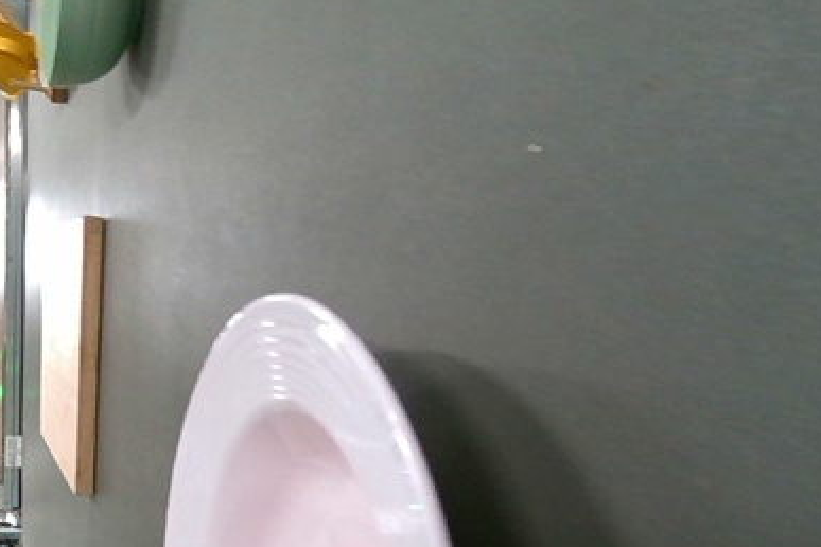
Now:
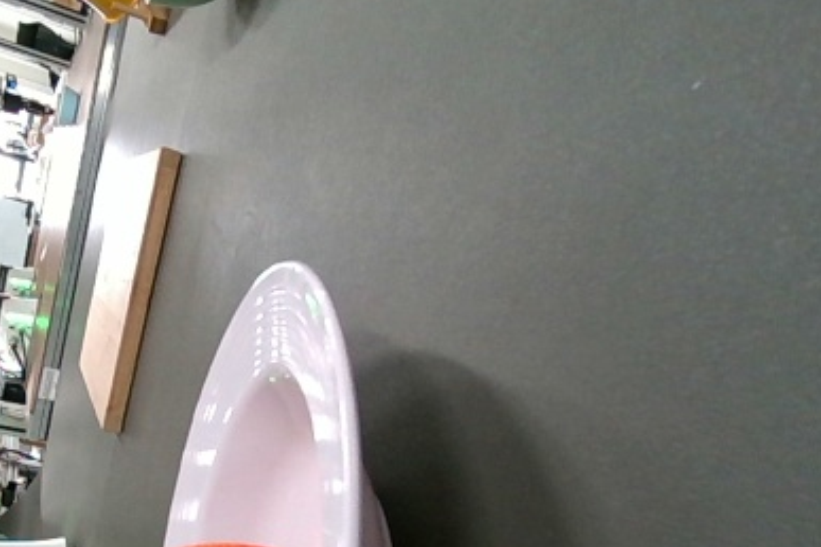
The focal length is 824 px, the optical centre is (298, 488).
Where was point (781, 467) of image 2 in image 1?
[658, 469]
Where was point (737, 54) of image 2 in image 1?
[565, 118]
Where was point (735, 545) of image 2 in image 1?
[635, 539]
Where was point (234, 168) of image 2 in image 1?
[156, 231]
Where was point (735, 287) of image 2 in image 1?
[598, 319]
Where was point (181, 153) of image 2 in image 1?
[103, 219]
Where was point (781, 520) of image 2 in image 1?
[666, 514]
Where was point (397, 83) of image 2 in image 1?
[291, 147]
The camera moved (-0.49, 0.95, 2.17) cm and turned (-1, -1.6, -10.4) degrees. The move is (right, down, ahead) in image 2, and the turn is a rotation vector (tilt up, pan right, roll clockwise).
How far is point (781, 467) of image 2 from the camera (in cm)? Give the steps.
Same point in image 1: (658, 469)
Lens distortion: small
Without the rotation = (658, 469) rotated by (1, 1.6, 10.4) degrees = (684, 523)
Disparity in x = 684 - 781 = -97 px
Pixels from centre = 684 - 298 = 386 px
Depth = (focal length · move right - pixels from centre · move ahead) / disparity = (824 · (-0.49) - 386 · 2.17) / (-97) = (-403.76 - 837.62) / (-97) = -1241.38 / (-97) = 12.8 cm
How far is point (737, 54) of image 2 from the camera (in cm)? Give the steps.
Same point in image 1: (565, 118)
Lens distortion: small
Without the rotation = (565, 118) rotated by (1, 1.6, 10.4) degrees = (658, 154)
Disparity in y = 154 - 54 = 100 px
Pixels from centre = 154 - 488 = -334 px
Depth = (focal length · move down - pixels from centre · move ahead) / disparity = (824 · 0.95 - (-334) · 2.17) / 100 = (782.8 - (-724.78)) / 100 = 1507.58 / 100 = 15.1 cm
